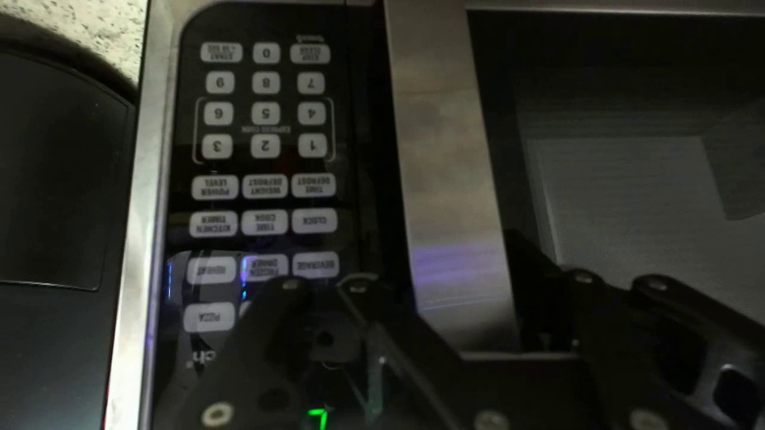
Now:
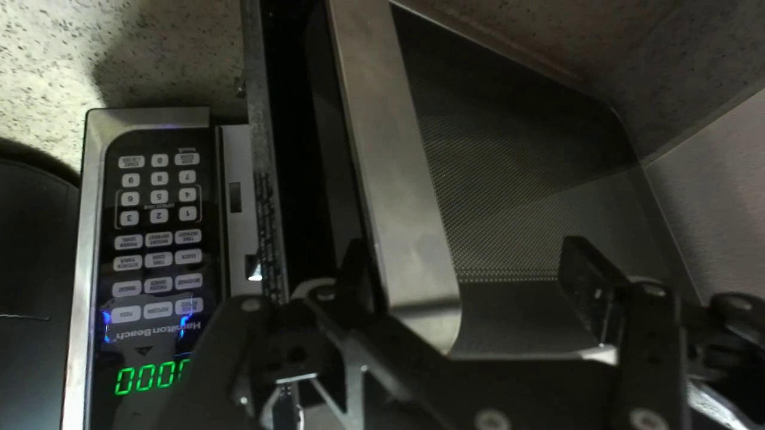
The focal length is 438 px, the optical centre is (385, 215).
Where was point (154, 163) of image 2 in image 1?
[258, 58]
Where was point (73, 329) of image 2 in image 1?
[119, 336]
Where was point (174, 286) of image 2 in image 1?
[292, 273]
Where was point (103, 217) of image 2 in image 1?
[174, 141]
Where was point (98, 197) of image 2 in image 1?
[168, 107]
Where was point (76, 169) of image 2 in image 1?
[140, 86]
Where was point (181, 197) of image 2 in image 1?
[302, 117]
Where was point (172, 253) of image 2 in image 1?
[287, 213]
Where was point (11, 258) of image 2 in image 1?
[46, 201]
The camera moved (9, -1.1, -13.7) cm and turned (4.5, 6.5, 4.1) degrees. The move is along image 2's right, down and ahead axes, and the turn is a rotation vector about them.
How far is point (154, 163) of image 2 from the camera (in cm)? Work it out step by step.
Same point in image 1: (258, 58)
Lens distortion: small
Without the rotation = (258, 58) rotated by (-4.5, -6.5, -4.1) degrees = (196, 102)
Parallax in y = 102 - 163 = -61 px
Pixels from centre = 102 - 215 = -113 px
Depth = (focal length · move down - pixels from centre · move ahead) / parallax = (438 · (-1.1) - (-113) · (-13.7)) / (-61) = (-481.8 - 1548.1) / (-61) = -2029.9 / (-61) = 33.3 cm
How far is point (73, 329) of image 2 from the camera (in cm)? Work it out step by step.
Same point in image 1: (119, 336)
Lens distortion: small
Without the rotation = (119, 336) rotated by (-4.5, -6.5, -4.1) degrees = (49, 409)
Parallax in y = 409 - 329 = 80 px
Pixels from centre = 409 - 215 = 194 px
Depth = (focal length · move down - pixels from centre · move ahead) / parallax = (438 · (-1.1) - 194 · (-13.7)) / 80 = (-481.8 - (-2657.8)) / 80 = 2176 / 80 = 27.2 cm
